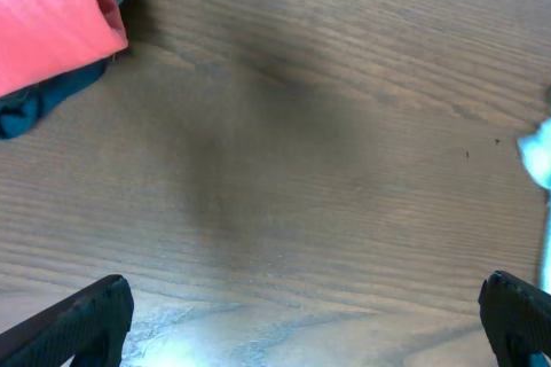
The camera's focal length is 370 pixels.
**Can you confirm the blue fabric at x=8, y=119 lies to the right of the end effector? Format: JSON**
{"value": false}

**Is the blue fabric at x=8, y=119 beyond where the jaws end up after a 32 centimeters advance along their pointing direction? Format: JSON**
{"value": false}

